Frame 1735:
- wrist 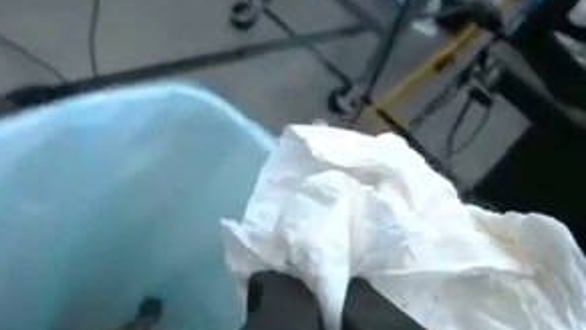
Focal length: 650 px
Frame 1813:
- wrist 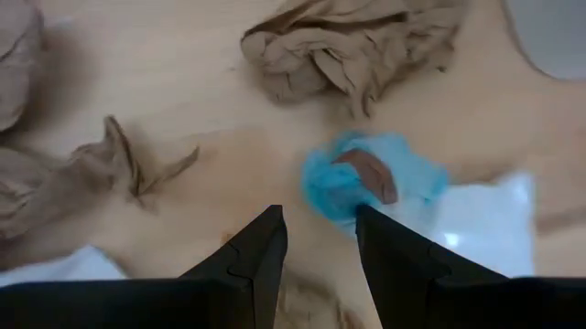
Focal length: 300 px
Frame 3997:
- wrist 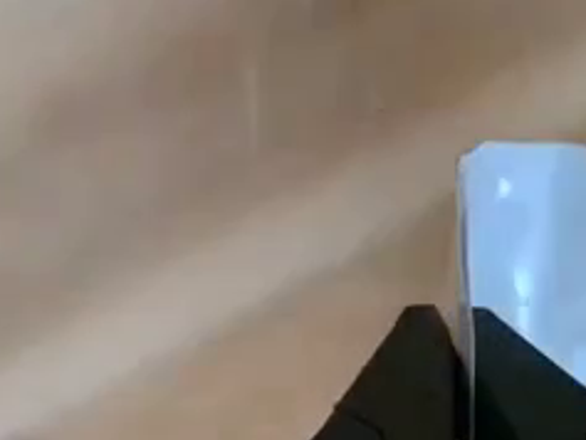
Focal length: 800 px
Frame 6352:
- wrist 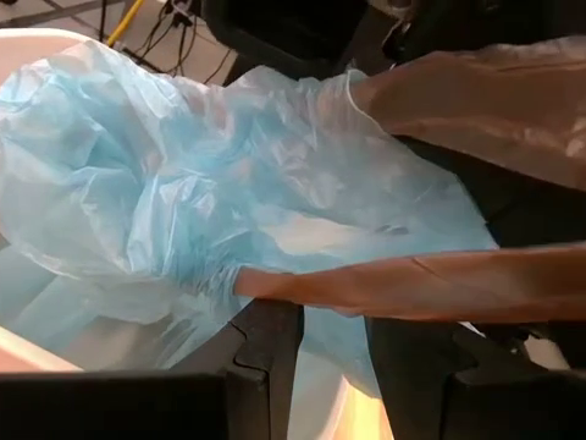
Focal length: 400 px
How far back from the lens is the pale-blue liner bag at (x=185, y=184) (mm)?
Approximately 138 millimetres.
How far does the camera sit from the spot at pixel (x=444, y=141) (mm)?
Close to 96 millimetres.
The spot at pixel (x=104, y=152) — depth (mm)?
Maybe 142 millimetres.
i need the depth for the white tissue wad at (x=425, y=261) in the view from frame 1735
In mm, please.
The camera is 118 millimetres from the white tissue wad at (x=425, y=261) in the view from frame 1735.
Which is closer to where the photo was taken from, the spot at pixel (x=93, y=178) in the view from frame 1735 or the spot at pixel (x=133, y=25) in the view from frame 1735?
The spot at pixel (x=93, y=178) in the view from frame 1735 sits closer.
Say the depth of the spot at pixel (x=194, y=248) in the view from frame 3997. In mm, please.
Depth: 182 millimetres.
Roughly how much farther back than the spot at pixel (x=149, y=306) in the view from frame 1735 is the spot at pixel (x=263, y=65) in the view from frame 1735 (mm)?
Just about 2333 millimetres.
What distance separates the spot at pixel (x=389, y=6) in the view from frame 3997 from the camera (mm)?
It's 161 millimetres away.
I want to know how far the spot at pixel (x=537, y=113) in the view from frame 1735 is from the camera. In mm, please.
Its depth is about 956 millimetres.
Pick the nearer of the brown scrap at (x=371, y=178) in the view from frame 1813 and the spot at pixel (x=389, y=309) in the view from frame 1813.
The spot at pixel (x=389, y=309) in the view from frame 1813 is closest.
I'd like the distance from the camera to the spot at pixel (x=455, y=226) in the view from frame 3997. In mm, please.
It's roughly 174 millimetres from the lens.
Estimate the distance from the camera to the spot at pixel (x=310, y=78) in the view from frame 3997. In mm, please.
Roughly 167 millimetres.
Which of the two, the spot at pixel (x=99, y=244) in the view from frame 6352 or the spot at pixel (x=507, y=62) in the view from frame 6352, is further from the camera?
That's the spot at pixel (x=99, y=244) in the view from frame 6352.
